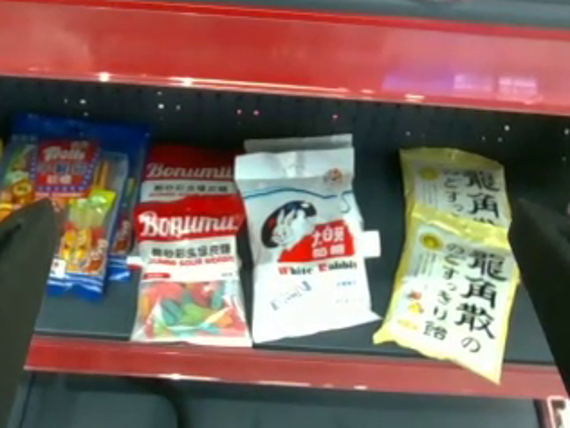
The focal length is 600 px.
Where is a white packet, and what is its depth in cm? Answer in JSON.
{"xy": [303, 215], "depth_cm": 66.8}
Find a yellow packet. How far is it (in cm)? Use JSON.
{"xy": [457, 282], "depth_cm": 66.1}
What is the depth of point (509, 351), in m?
0.646
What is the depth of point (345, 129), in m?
0.763
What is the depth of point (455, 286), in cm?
65.7
